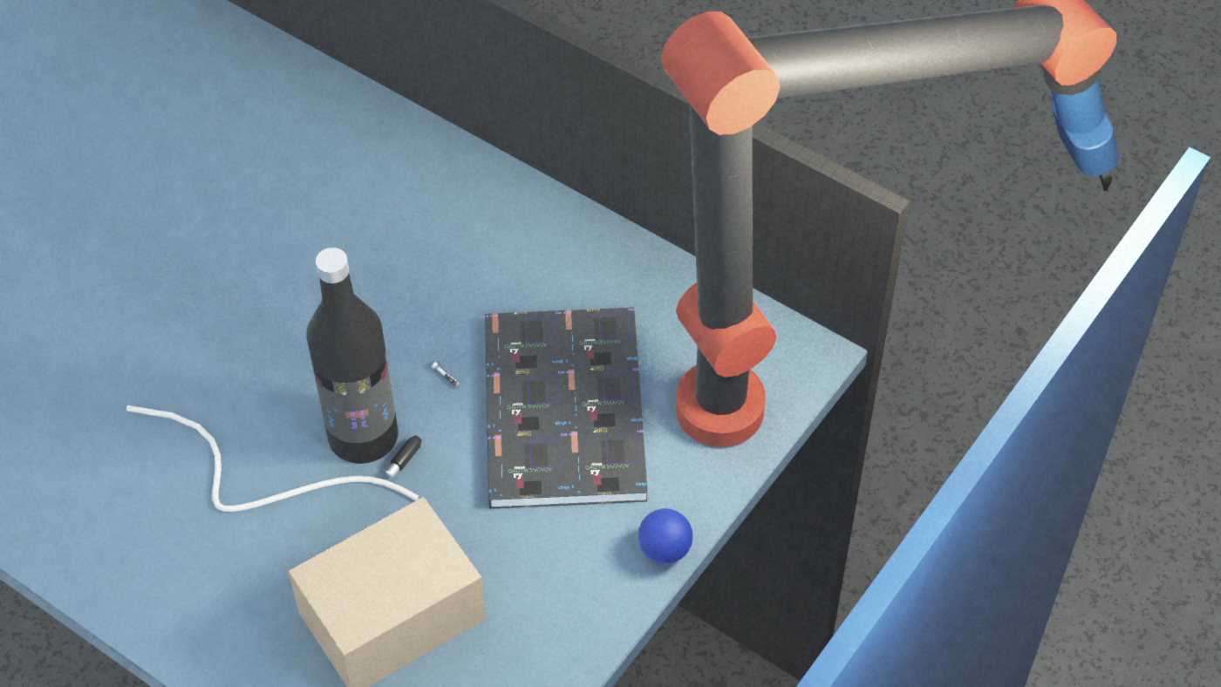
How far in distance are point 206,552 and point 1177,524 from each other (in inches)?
63.03

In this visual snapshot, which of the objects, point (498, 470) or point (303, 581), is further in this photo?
point (498, 470)

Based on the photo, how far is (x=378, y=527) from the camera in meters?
2.047

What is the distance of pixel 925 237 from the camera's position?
3430mm

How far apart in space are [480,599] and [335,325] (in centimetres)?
30.7

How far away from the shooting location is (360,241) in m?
2.373

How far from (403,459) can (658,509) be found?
283 mm

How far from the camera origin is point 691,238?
233.9cm

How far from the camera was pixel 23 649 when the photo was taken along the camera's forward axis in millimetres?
2985

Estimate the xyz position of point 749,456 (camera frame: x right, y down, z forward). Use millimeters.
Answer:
(148, 120, 2198)

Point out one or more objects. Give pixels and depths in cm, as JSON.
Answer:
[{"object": "book", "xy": [563, 409], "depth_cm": 221.3}, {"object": "bottle", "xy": [351, 367], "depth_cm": 205.3}]

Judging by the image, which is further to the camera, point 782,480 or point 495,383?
point 782,480

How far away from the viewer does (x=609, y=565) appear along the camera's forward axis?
2120 millimetres

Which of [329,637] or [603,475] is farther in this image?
[603,475]

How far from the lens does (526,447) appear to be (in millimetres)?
2184

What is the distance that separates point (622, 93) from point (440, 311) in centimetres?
32.2

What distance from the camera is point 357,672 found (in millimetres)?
2004

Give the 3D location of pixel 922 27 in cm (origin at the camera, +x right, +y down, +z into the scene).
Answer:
(28.8, -29.2, 190.3)
